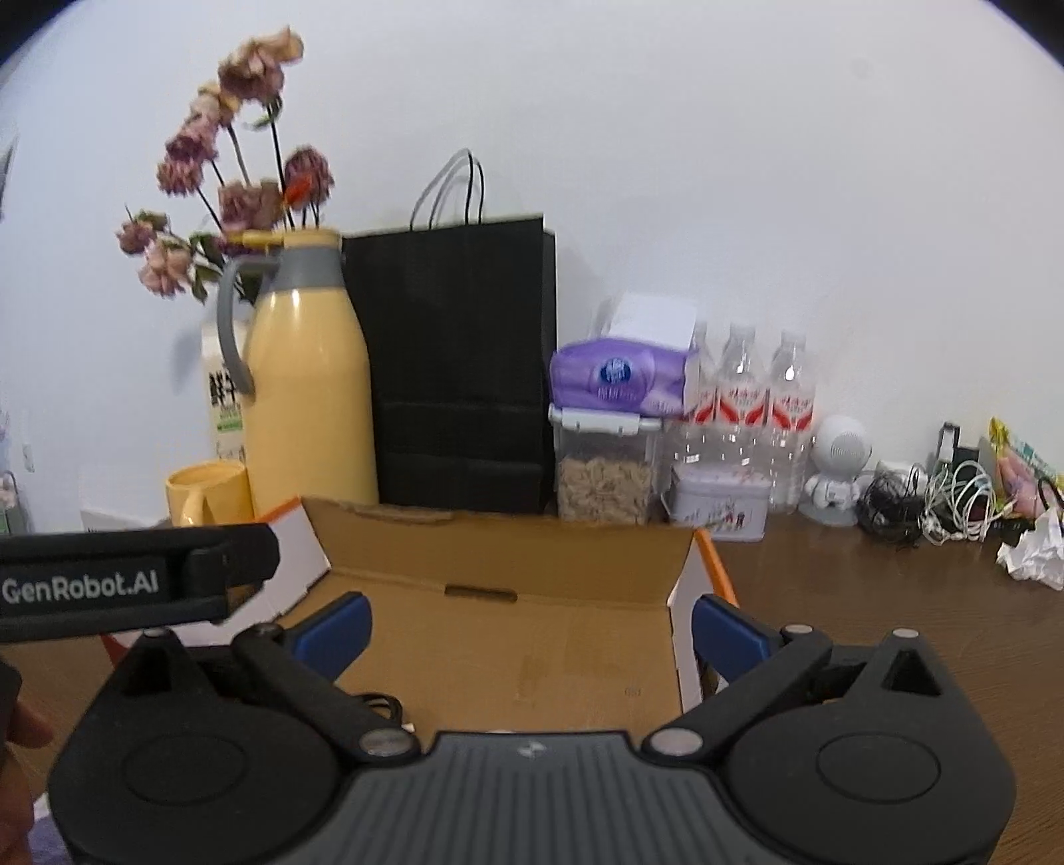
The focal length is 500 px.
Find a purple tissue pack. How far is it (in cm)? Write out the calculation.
Position in the image: (596, 373)
Edges: (614, 411), (622, 340)
Apparent size = sqrt((622 - 614)^2 + (411 - 340)^2) = 71 px
Physical size: about 7.2 cm
Distance from the camera = focal length * physical size / apparent size = 500 * 7.2 / 71 = 50.7 cm
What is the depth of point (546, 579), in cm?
37.7
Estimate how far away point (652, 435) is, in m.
0.474
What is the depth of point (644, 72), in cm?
47.1
